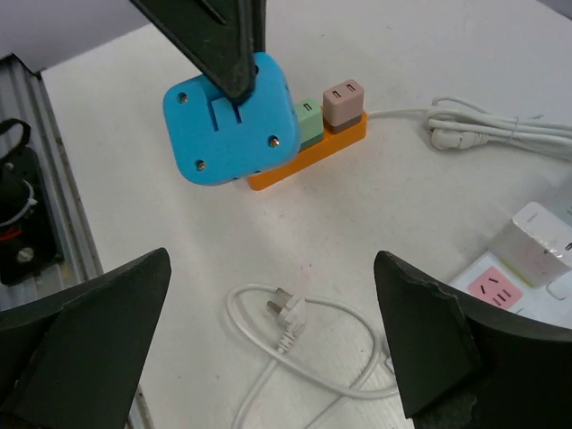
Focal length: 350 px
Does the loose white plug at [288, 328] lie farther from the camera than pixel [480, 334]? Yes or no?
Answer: yes
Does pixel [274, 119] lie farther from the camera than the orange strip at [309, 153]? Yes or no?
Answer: no
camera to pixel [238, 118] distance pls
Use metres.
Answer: about 0.175 metres
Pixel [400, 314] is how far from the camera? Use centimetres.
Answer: about 11.8 centimetres
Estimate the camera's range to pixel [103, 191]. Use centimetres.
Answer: about 44.8 centimetres
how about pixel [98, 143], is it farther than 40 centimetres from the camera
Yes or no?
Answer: yes
